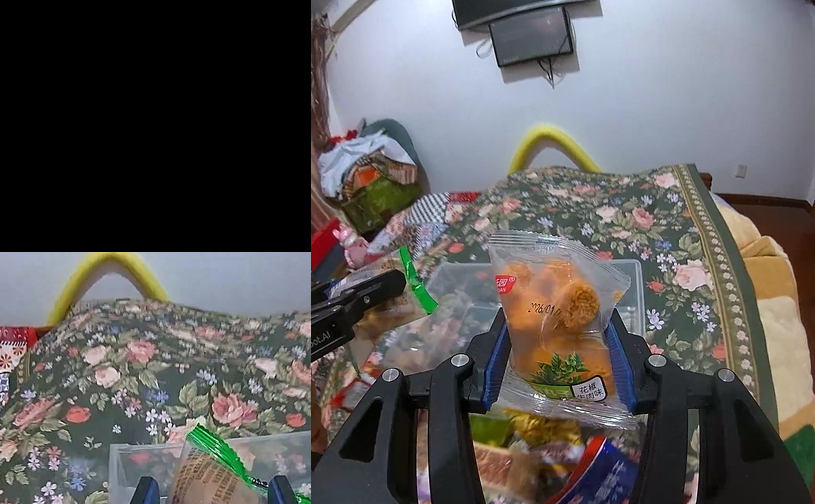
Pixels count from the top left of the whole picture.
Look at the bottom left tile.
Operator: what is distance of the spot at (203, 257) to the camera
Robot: 49.3 inches
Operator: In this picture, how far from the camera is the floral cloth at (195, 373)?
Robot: 14.8 inches
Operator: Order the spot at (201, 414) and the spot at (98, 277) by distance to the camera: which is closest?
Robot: the spot at (201, 414)
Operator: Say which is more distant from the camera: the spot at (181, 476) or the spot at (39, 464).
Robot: the spot at (39, 464)
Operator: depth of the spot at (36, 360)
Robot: 22.6 inches
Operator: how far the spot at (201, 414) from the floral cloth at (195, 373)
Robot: 2.6 inches
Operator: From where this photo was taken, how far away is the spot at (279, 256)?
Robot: 49.3 inches
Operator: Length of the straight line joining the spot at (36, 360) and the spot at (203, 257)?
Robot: 37.8 inches
